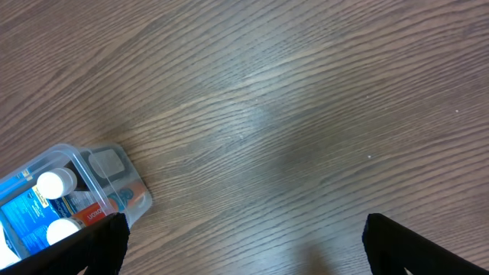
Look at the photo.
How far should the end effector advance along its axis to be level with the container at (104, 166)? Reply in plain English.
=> The container at (104, 166) lies ahead of the gripper tips, along the gripper axis, by 19.1 cm.
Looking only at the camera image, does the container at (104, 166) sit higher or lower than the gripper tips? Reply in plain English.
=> The container at (104, 166) is higher in the camera image.
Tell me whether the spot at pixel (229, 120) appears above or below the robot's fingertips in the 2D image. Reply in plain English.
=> In the 2D image, the spot at pixel (229, 120) is above the robot's fingertips.
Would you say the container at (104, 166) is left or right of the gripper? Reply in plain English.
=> In this image, the container at (104, 166) sits on the gripper's left.
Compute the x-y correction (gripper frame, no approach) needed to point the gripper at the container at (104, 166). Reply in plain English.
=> The in-plane displacement from the gripper axis to the container at (104, 166) amounts to 17.3 cm left and 9.1 cm down.
